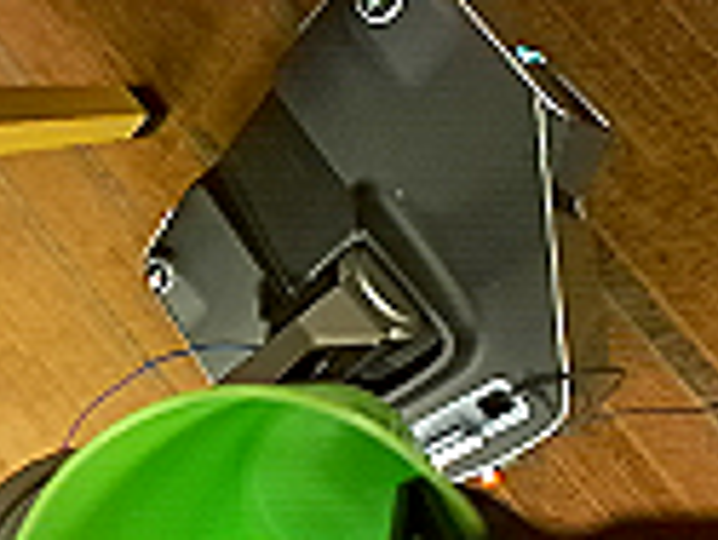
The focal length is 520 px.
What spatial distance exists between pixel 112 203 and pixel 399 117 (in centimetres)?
92.9

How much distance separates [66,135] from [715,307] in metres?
1.081

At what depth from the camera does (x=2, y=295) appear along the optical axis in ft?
5.309

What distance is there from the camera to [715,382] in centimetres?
79.4

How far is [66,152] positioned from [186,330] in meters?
0.711

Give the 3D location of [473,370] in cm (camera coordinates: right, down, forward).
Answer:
(12.9, 11.3, 58.1)

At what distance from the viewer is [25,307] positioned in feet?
5.180

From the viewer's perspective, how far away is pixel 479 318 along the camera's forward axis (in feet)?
1.863

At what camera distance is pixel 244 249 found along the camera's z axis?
2.416 ft

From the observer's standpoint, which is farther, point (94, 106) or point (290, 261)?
point (94, 106)

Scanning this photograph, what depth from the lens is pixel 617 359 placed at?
0.844 meters

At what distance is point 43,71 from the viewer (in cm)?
120.2

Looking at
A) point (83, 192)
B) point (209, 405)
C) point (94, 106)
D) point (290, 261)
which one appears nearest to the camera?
point (209, 405)

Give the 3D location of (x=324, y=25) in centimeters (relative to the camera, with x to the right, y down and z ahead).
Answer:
(-3.9, -27.6, 58.6)

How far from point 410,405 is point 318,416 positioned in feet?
1.570

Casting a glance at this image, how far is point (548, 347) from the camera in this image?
0.535 meters

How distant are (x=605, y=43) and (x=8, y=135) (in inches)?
35.40

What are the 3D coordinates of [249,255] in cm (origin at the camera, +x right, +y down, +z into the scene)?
(-15.4, -2.0, 73.5)

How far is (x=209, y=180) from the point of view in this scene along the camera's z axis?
0.763m

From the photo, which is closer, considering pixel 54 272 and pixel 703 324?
pixel 703 324

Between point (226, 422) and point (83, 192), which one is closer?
point (226, 422)

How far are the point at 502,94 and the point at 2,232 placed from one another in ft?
5.021

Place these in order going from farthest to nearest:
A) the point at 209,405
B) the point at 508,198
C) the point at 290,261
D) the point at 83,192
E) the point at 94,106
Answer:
the point at 83,192
the point at 94,106
the point at 290,261
the point at 508,198
the point at 209,405
